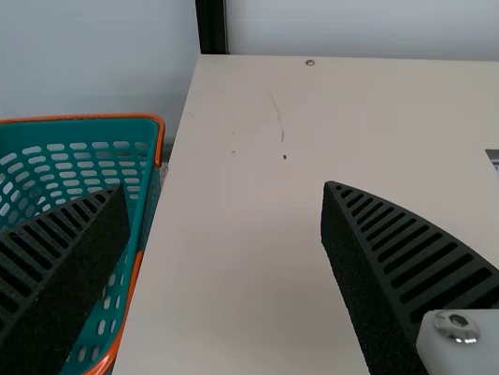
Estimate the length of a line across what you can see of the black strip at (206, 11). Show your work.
Actual size: about 3.9 cm
Edges: (196, 12), (224, 11)
Size in pixels = sqrt((224 - 196)^2 + (12 - 11)^2) = 28 px
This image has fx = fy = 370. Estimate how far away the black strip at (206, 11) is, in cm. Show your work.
Depth = focal length * actual size / size in pixels = 370 * 3.9 / 28 = 51.5 cm
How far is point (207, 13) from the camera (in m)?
0.51
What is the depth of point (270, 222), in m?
0.35
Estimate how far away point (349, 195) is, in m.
0.12
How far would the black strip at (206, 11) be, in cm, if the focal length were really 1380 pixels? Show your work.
Depth = focal length * actual size / size in pixels = 1380 * 3.9 / 28 = 192.2 cm
